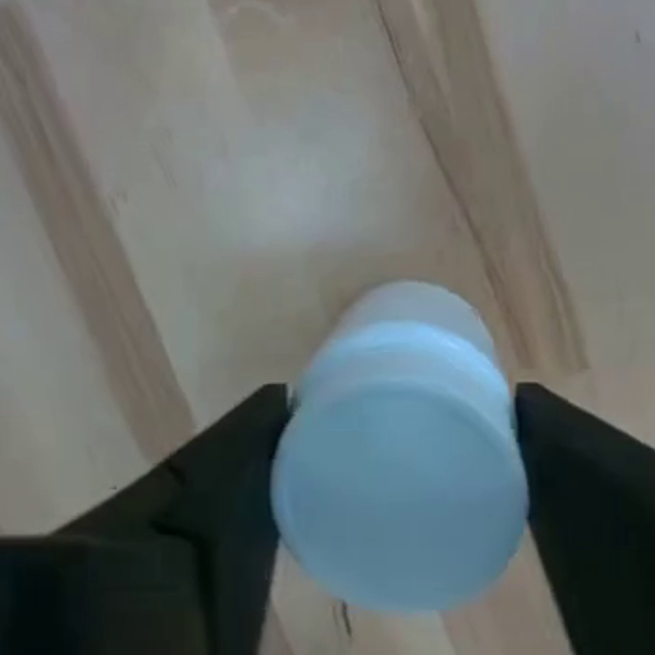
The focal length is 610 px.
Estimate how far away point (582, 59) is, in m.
0.132
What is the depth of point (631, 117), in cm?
13.3
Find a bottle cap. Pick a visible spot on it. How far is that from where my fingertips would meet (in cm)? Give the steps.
Where the fingertips would meet: at (413, 419), depth ≈ 10.9 cm
Bottle cap: at (401, 477), depth ≈ 8.6 cm
Ahead = object depth - fingertip depth = 8.6 - 10.9 = -2.3 cm
Right of the fingertips ≈ -0.4 cm
Down from the fingertips ≈ 0.4 cm
Distance = sqrt(ahead^2 + right^2 + down^2) = sqrt((-2.3)^2 + (-0.4)^2 + 0.4^2) = 2.4 cm
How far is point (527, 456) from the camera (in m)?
0.094
